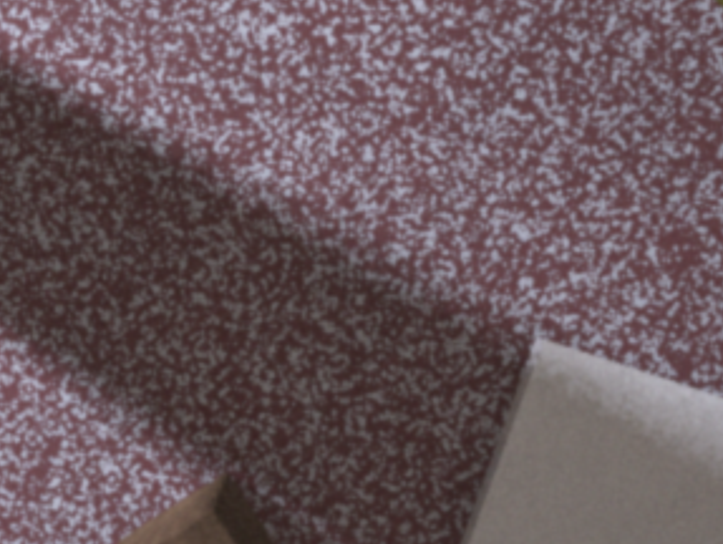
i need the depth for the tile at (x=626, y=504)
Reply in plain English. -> Around 214 mm.
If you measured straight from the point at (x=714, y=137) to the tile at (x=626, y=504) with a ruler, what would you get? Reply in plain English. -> approx 94 mm
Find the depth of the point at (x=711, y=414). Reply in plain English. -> Maybe 215 mm.
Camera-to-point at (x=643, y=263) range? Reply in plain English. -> The camera is 220 mm from the point at (x=643, y=263).
